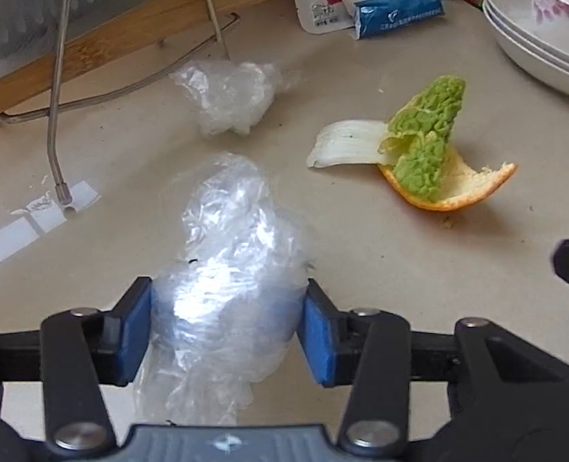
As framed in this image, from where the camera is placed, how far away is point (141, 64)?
1.102ft

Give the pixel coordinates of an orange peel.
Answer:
[452, 188]

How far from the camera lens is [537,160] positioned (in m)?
0.300

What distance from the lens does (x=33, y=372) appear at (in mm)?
90

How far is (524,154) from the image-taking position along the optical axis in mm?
302

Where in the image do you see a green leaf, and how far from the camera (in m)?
(425, 148), 0.246 m

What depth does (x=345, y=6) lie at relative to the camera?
1.275ft

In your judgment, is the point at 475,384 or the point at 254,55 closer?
the point at 475,384

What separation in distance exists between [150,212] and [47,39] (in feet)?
0.331

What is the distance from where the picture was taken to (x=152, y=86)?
1.046 feet

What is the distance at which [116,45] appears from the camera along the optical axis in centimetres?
24.0

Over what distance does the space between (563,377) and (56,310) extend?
0.642ft

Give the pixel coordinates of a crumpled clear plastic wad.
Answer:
[234, 258]

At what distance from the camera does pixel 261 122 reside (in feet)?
0.989

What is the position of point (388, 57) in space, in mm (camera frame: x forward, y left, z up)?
(369, -84, 133)

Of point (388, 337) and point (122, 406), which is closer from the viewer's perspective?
point (388, 337)

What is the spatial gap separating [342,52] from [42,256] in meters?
0.268

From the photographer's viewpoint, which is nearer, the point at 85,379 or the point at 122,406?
the point at 85,379

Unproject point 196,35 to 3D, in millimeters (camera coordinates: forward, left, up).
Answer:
(372, 69, 155)

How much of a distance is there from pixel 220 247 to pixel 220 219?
0.012 m
